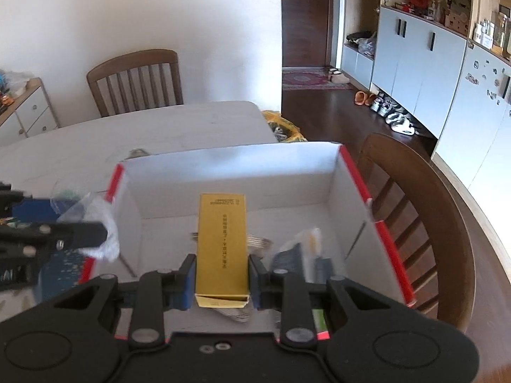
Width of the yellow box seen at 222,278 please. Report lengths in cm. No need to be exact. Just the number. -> 3
